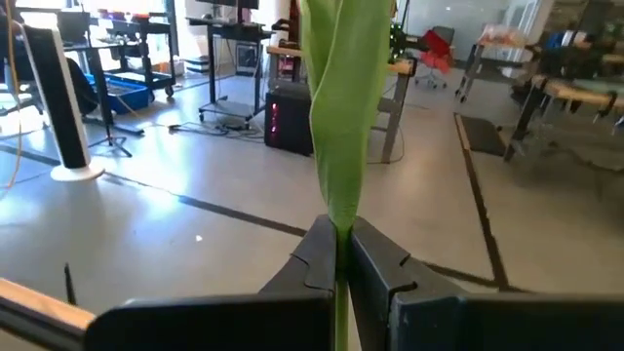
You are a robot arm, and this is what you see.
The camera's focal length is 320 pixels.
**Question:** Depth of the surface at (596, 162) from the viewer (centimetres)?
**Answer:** 276.9 centimetres

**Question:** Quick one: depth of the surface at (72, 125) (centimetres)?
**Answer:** 206.9 centimetres

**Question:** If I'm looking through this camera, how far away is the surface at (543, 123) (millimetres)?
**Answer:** 2758 millimetres

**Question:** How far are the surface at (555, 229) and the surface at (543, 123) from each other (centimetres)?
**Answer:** 101.9 centimetres

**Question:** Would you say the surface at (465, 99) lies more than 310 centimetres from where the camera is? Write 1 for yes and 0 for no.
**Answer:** 1

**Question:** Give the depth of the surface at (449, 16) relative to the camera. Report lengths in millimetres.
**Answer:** 5269 millimetres

